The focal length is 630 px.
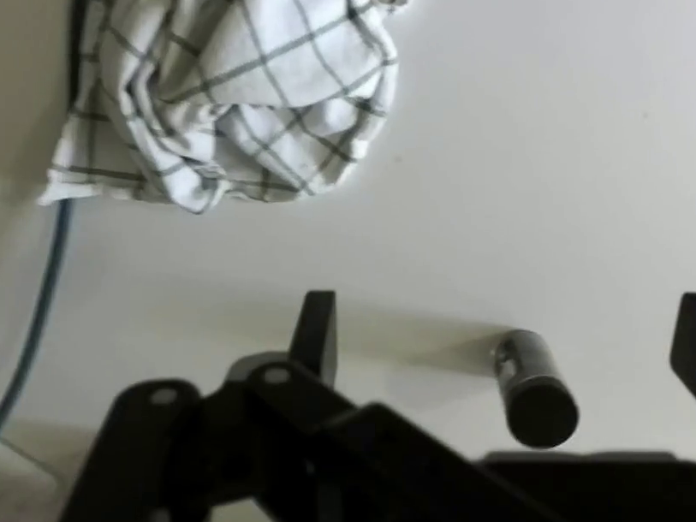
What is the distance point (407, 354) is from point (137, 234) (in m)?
0.221

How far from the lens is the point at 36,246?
1.588 ft

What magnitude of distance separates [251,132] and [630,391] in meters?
0.335

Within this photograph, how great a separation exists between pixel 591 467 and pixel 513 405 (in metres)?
0.299

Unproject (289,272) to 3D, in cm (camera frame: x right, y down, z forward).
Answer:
(-4.3, 0.9, 46.9)

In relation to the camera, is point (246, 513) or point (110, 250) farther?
point (246, 513)

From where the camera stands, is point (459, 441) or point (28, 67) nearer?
point (28, 67)

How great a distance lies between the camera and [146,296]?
0.487 m

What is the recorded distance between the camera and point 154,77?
1.234 ft

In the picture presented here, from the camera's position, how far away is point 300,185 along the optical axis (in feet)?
1.402

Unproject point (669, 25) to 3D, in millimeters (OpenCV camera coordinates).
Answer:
(206, -152, 393)

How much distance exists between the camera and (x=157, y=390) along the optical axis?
11.0 cm

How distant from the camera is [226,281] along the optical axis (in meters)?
0.477

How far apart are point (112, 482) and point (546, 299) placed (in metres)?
0.403

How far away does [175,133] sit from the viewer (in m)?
0.386

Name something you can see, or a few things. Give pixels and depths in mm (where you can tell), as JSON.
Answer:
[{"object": "grey cable", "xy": [36, 321]}, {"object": "jar", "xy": [533, 385], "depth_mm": 378}]

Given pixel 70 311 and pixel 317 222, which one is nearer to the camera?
pixel 317 222

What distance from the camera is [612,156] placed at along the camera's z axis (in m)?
0.419
